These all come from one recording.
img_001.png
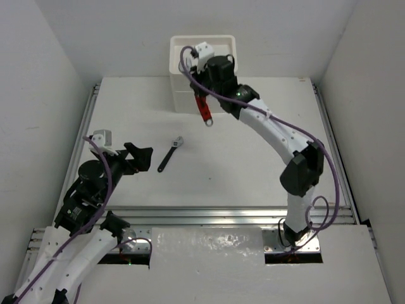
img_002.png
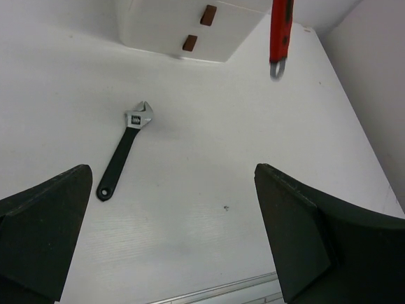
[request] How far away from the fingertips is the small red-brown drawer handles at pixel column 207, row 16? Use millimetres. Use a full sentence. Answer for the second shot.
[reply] The gap between the jaw tips and the small red-brown drawer handles at pixel column 207, row 16 is about 424 mm.
